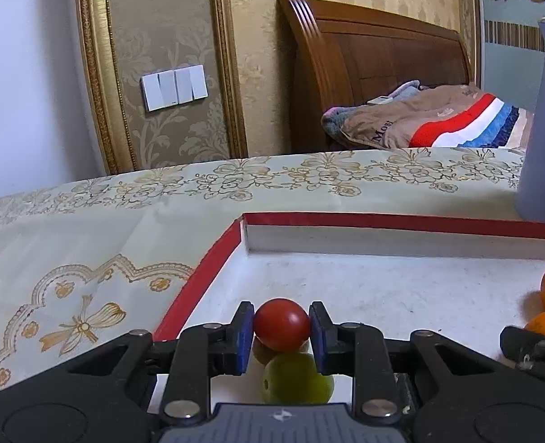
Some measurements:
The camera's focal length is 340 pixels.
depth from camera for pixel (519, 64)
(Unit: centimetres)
Somewhere near 241 centimetres.
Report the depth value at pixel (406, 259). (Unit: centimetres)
It's roughly 25 centimetres from the lens.
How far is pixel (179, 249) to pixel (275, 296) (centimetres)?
Around 11 centimetres.
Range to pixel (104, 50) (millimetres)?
It's about 622 millimetres away.
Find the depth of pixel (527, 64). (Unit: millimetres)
Roughly 2350 millimetres.
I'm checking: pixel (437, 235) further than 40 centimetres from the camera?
No
